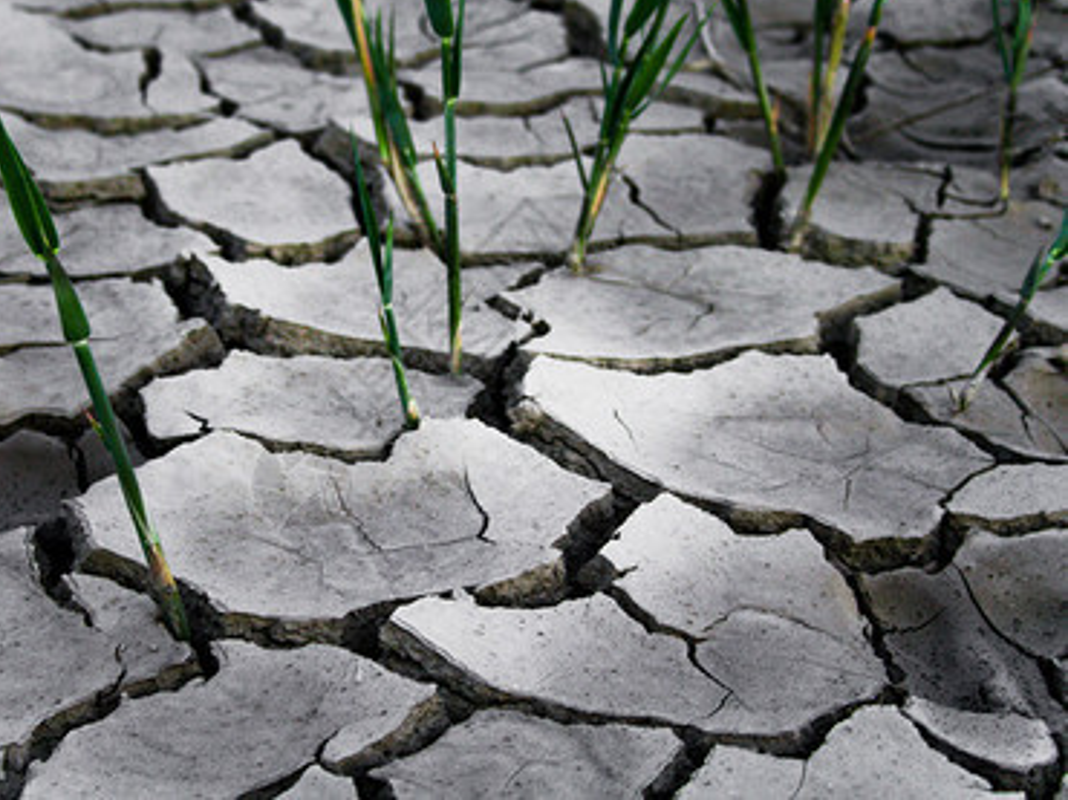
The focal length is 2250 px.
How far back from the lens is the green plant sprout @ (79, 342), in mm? About 491mm from the camera.
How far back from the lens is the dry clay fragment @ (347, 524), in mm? About 561mm from the camera.
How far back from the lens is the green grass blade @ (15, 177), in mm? About 469mm from the camera.
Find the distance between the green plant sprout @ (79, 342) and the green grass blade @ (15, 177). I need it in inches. ~1.7in
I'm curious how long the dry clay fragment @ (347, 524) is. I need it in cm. Somewhere around 12.7cm.
